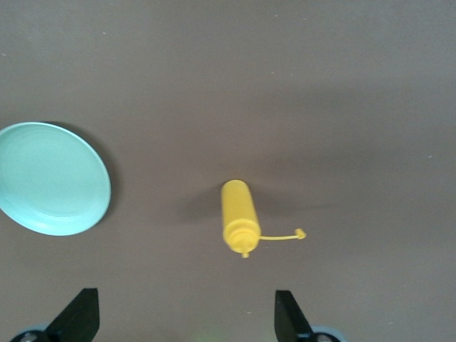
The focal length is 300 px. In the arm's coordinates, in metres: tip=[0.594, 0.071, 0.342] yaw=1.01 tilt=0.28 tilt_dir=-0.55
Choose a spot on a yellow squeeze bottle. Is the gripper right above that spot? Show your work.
Yellow squeeze bottle: at (239, 218)
Going straight down, the gripper lands at: (199, 141)
Offset right in the image ~ 0.053 m
Offset up in the image ~ -0.071 m
Image right, in the arm's axes = (cos(yaw), sin(yaw)) = (cos(1.01), sin(1.01)) = (0.532, 0.847)
Image up, in the arm's axes = (-sin(yaw), cos(yaw)) = (-0.847, 0.532)
Move = offset right * image right + offset up * image up = 0.053 * (0.532, 0.847) + (-0.071) * (-0.847, 0.532) = (0.088, 0.007) m
Target = tip + move = (0.594, 0.071) + (0.088, 0.007) = (0.682, 0.078) m
Distance to move = sqrt(0.088**2 + 0.007**2) = 0.088 m
Lined up (within 0.02 m)? 0.088 >= 0.02, so no
